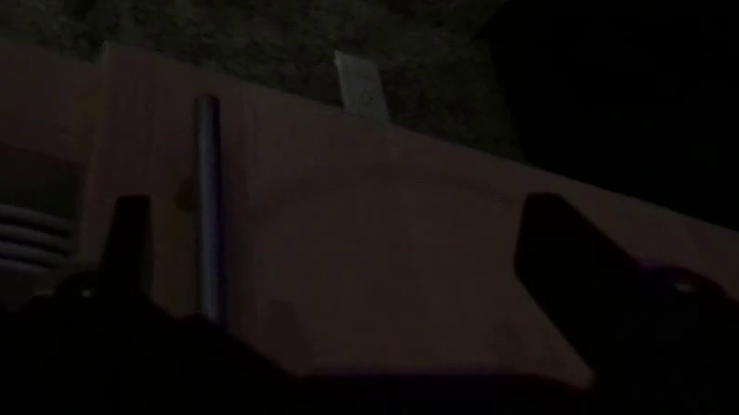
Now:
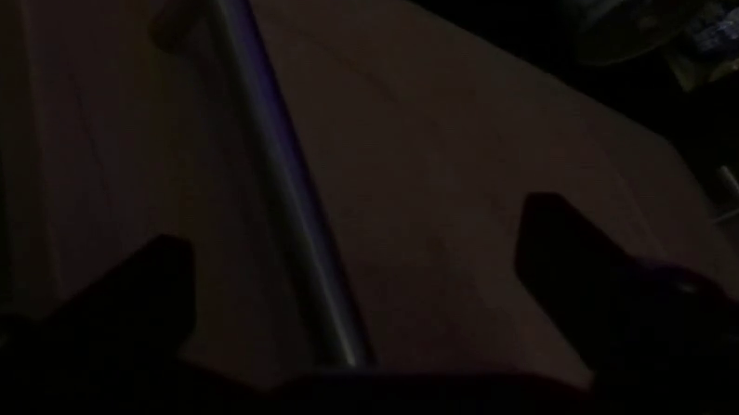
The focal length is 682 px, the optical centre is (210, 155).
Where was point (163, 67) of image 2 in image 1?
[187, 224]
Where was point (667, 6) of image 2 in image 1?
out of view
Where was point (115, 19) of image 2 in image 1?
[158, 193]
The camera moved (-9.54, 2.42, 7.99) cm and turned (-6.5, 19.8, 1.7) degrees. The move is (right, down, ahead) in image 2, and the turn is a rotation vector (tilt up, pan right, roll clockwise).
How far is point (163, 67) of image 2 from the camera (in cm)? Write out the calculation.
Same point in image 1: (187, 224)
Lens distortion: small
With the camera's turn undone = (187, 224) rotated by (6.5, -19.8, -1.7) degrees = (-60, 152)
Parallax in x = -60 - 163 = -223 px
Pixels from centre = -60 - 210 = -270 px
Depth = (focal length * move right - pixels from centre * move ahead) / parallax = (682 * (-9.54) - (-270) * 7.99) / (-223) = (-6506.28 - (-2157.3)) / (-223) = -4348.98 / (-223) = 19.5 cm
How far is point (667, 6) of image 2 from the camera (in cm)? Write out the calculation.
Same point in image 1: out of view, so can't triangulate
Depth by eye ~ 108.6 cm
